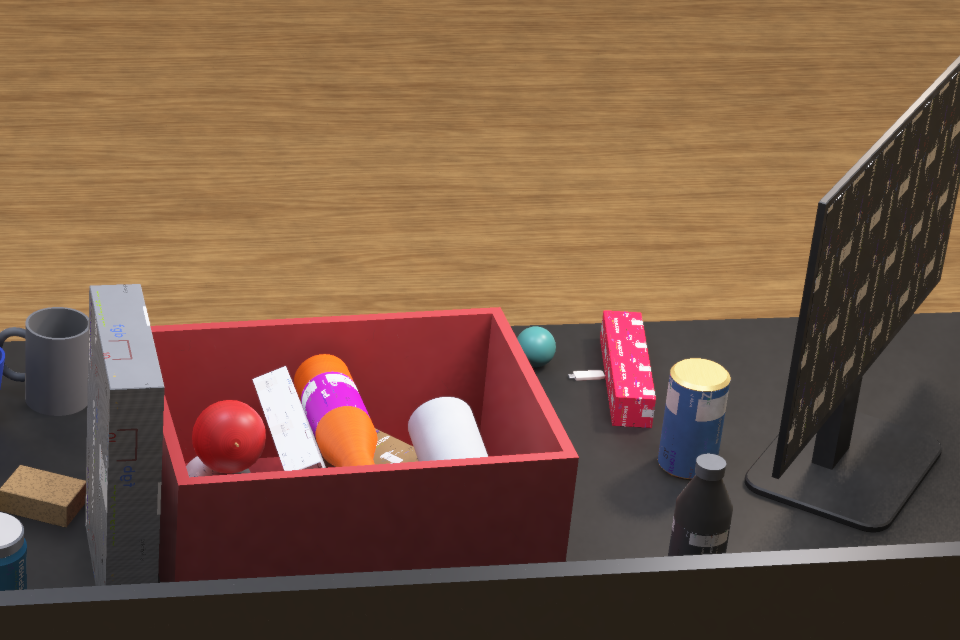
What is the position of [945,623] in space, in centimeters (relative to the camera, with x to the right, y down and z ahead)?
(40.3, 26.3, 229.9)

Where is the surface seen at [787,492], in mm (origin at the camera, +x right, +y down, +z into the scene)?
(337, 189, 2904)

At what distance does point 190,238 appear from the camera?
4.568 metres

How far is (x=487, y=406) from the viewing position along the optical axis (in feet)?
9.533

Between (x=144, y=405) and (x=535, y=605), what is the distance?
47.4 centimetres

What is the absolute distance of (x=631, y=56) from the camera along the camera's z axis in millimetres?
5402

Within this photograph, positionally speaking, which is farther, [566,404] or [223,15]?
[223,15]

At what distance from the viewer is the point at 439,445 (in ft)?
8.787

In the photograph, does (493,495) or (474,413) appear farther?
(474,413)

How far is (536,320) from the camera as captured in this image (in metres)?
4.427

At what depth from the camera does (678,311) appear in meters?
4.497

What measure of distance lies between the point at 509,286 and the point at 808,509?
1.681 metres

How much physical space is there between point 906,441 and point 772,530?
0.253 m

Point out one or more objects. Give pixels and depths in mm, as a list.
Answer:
- can (692, 415): 2881 mm

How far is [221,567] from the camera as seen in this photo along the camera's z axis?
8.489ft

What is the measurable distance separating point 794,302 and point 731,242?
223 mm

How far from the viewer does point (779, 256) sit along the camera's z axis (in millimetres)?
4702

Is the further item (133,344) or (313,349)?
(313,349)
